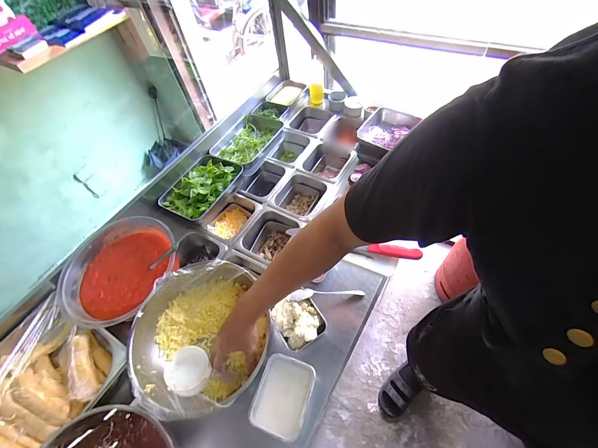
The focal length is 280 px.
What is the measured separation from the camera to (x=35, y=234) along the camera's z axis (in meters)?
1.635

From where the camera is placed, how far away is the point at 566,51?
0.172 m

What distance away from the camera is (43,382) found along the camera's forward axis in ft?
2.024

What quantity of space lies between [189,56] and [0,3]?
0.751 m

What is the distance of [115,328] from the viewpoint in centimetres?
66.6

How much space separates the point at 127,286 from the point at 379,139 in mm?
859

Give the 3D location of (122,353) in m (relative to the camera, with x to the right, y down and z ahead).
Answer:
(-0.403, 0.295, 0.638)

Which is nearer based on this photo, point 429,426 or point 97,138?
point 429,426

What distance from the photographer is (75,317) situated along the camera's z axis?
0.659 meters

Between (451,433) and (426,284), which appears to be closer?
(451,433)

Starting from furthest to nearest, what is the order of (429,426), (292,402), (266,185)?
(429,426), (266,185), (292,402)

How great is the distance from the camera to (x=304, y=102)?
47.20 inches

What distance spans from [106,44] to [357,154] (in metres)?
1.354

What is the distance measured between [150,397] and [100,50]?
158.1cm

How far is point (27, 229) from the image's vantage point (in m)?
1.584

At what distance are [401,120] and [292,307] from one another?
0.754 metres

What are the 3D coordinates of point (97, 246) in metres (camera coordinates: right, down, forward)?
(-0.575, 0.064, 0.796)

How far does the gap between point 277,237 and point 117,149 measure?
59.00 inches

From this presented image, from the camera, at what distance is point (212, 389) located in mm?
605

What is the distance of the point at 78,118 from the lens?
154.4 centimetres

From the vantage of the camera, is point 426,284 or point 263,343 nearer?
point 263,343

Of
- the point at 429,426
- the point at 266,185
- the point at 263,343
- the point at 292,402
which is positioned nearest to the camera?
the point at 292,402

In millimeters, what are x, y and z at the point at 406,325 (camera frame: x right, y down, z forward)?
(544, 512, 1405)
